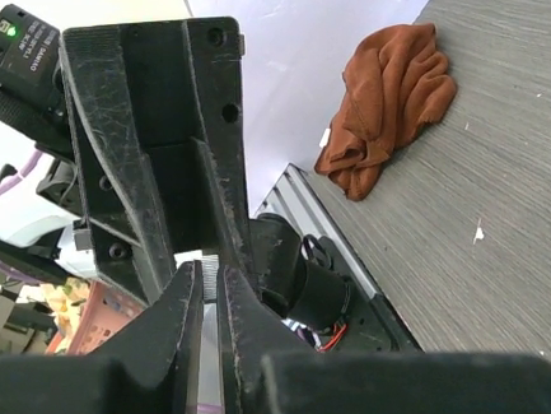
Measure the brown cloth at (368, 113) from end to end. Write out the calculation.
Real size: about 20.8 cm
Endpoints: (315, 169), (436, 44)
Size in pixels = sqrt((436 - 315)^2 + (169 - 44)^2) = 174 px
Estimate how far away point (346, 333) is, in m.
0.49
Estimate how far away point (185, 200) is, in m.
0.21
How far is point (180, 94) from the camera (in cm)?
20.3
